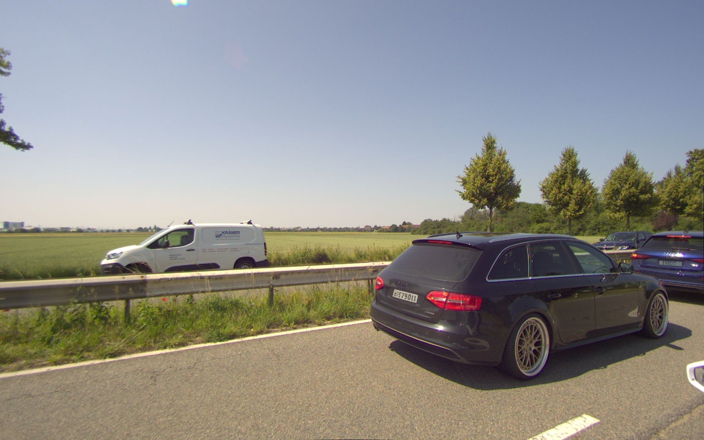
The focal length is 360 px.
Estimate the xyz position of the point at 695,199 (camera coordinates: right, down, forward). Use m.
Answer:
(44.98, -2.96, 47.72)

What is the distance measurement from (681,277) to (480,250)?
20.7 ft

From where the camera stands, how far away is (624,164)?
42676 mm

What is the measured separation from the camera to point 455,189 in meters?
32.4

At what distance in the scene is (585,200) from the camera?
3464 cm

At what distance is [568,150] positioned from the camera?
121ft

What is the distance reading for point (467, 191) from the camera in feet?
96.9

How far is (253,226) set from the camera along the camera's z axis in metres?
12.0

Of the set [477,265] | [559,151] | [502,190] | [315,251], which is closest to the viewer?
[477,265]

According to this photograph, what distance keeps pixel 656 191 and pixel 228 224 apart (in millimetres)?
59014

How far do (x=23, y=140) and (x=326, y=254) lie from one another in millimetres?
14689

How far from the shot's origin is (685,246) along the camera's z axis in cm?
726

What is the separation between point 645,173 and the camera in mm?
41594

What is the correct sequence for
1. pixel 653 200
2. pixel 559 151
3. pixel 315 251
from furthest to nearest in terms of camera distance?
pixel 653 200, pixel 559 151, pixel 315 251

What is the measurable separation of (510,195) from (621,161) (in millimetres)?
24363

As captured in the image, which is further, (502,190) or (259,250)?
(502,190)

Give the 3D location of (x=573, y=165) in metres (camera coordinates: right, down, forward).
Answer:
(22.22, -5.61, 36.63)

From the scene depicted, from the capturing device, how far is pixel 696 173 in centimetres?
6080

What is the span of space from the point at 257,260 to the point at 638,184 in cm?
4695

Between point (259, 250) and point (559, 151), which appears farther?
point (559, 151)

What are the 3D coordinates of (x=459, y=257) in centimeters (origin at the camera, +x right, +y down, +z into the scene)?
(111, 35, 381)

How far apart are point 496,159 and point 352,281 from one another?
84.2 ft

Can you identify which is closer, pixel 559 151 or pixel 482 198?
pixel 482 198
